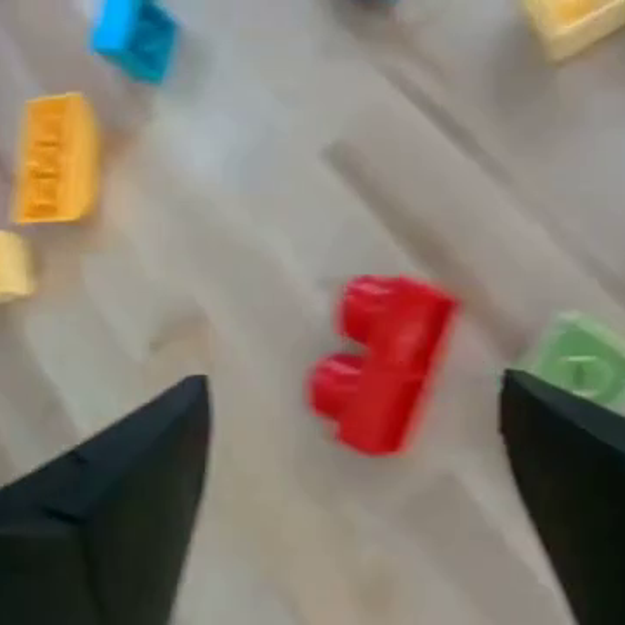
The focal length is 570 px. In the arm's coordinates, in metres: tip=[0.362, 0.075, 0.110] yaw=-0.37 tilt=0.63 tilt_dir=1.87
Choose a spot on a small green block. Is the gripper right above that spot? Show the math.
Small green block: pixel (589, 363)
Spot straight below the gripper: (468, 391)
Error right in the picture ≈ 0.041 m
Error up in the picture ≈ 0.010 m
Picture right, in the arm's axes = (cos(yaw), sin(yaw)) = (cos(-0.37), sin(-0.37)) = (0.932, -0.362)
Picture up, in the arm's axes = (-sin(yaw), cos(yaw)) = (0.362, 0.932)
Move = error right · picture right + error up · picture up = 0.041 · (0.932, -0.362) + 0.010 · (0.362, 0.932) = (0.042, -0.006) m
New position = tip + move = (0.362, 0.075) + (0.042, -0.006) = (0.404, 0.069) m
Distance to move = √(0.042² + (-0.006)²) = 0.042 m
Lined up (within 0.02 m)? 0.042 ≥ 0.02, so no
